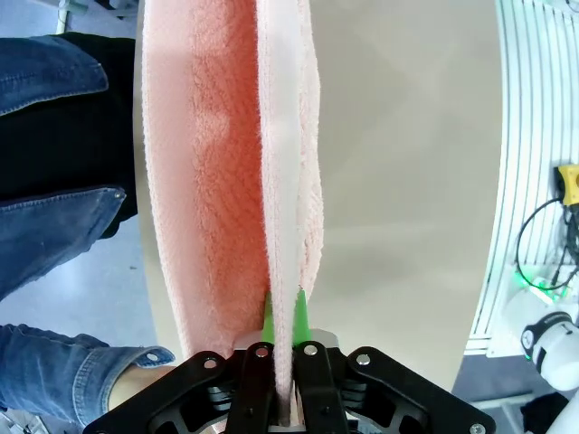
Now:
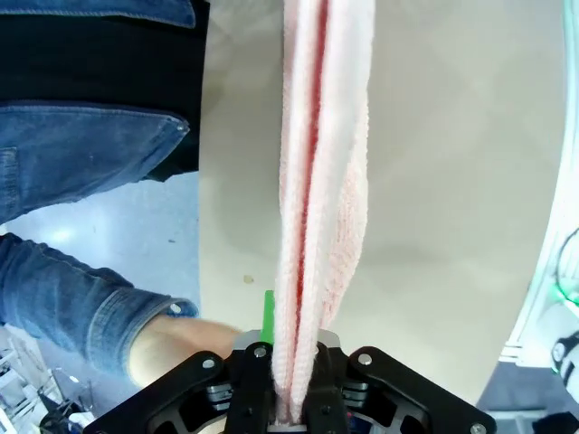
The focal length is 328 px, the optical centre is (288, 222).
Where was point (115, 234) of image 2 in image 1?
[78, 265]
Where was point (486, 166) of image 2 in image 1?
[423, 163]
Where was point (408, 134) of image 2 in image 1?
[338, 139]
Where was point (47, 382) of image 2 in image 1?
[32, 421]
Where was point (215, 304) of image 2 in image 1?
[170, 327]
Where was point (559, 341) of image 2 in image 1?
[527, 328]
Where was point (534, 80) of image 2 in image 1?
[467, 70]
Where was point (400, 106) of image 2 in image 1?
[328, 112]
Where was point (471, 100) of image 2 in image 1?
[402, 98]
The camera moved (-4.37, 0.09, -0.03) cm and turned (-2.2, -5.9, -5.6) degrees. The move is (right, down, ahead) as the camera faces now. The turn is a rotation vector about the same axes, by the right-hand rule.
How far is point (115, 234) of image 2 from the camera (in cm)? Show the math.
Same point in image 1: (78, 265)
Lens distortion: too large to triangulate
Depth ≈ 181.0 cm
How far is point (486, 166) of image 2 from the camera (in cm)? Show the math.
Same point in image 1: (423, 163)
Lens distortion: too large to triangulate
Depth ≈ 42.6 cm
